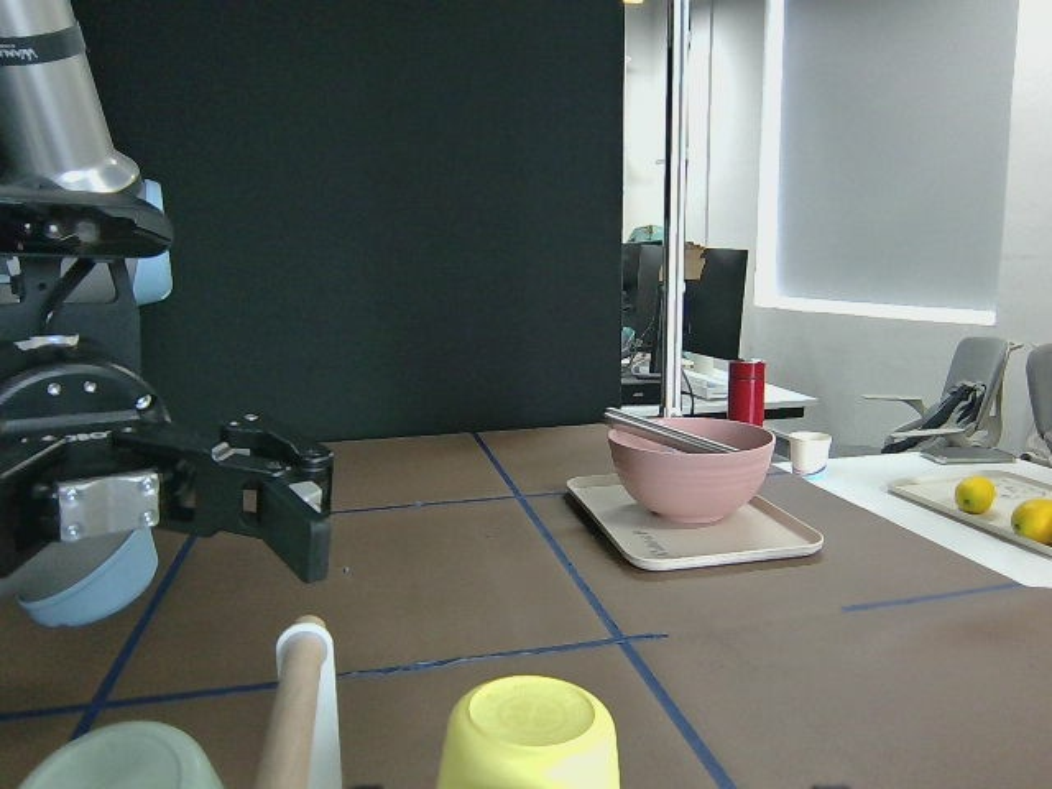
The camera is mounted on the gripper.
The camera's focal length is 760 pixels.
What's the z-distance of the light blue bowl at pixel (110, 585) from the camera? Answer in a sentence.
Its depth is about 359 mm.

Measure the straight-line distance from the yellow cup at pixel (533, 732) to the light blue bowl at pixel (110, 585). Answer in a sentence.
I'd say 236 mm.

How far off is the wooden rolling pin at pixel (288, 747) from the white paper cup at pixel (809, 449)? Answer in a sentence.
My estimate is 1272 mm.

